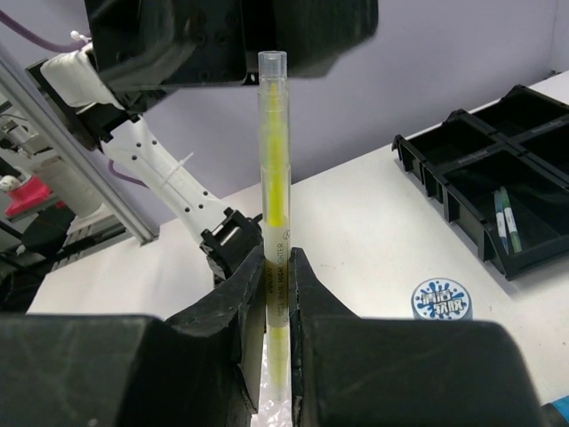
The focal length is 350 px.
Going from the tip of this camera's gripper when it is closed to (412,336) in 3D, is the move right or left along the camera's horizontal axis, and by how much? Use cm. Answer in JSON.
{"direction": "right", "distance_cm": 1.7}

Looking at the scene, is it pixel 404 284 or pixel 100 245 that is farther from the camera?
pixel 100 245

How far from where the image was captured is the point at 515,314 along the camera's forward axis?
16.44 inches

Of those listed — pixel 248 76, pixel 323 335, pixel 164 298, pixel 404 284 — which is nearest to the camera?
pixel 323 335

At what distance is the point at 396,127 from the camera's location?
80.2 cm

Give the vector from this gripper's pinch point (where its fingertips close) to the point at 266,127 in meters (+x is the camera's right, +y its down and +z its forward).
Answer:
(-0.002, -0.045, -0.039)

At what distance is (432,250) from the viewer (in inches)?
20.73

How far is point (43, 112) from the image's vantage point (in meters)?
0.640

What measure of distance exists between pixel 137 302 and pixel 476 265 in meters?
0.599

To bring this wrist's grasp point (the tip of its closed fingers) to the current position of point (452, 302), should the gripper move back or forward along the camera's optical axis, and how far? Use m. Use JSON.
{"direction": "forward", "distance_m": 0.234}

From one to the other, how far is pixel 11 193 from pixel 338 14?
1502 millimetres

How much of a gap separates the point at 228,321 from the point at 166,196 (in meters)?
0.441

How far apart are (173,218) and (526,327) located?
2.372ft

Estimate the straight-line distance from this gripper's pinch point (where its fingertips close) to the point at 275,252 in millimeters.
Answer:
22

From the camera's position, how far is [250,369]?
0.306 ft

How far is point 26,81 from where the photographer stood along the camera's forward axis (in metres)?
0.618

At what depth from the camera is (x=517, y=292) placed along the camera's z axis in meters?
0.435

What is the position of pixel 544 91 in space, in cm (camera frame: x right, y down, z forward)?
(51.9, -24.7, 71.0)

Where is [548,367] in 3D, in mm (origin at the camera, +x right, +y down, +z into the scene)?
(272, 166, 366)

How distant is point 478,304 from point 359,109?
1.560 ft

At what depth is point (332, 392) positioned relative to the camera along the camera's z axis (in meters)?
0.032

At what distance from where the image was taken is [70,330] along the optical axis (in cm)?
3.3

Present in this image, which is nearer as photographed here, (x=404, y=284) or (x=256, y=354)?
(x=256, y=354)

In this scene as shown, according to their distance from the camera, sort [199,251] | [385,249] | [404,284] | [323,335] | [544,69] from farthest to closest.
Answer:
1. [544,69]
2. [199,251]
3. [385,249]
4. [404,284]
5. [323,335]

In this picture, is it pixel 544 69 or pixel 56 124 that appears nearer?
pixel 56 124

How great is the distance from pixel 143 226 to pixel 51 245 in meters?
0.966

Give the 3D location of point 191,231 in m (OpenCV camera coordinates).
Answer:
(-0.142, 0.029, 0.493)
